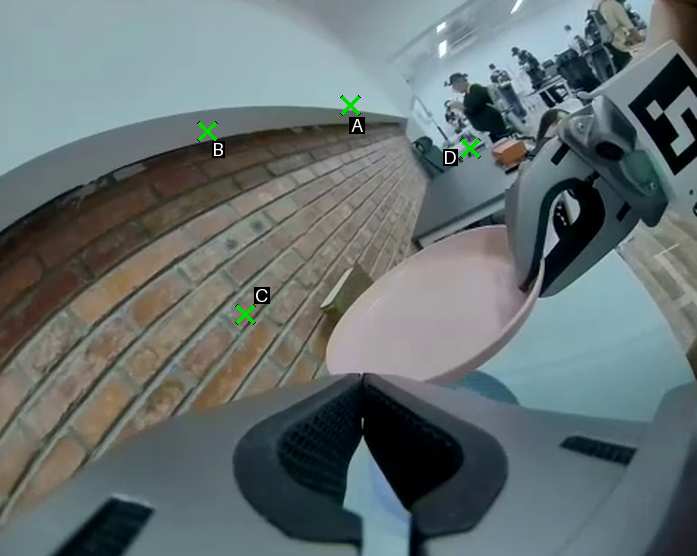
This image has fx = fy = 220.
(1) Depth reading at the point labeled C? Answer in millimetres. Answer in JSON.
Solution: {"answer_mm": 411}
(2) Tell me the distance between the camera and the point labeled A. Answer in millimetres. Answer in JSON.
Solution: {"answer_mm": 856}
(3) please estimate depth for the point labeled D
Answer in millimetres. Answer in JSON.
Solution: {"answer_mm": 2323}
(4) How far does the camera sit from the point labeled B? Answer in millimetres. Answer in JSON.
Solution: {"answer_mm": 382}
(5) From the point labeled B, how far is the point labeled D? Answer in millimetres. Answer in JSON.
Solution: {"answer_mm": 2988}
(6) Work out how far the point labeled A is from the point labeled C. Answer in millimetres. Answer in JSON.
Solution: {"answer_mm": 990}
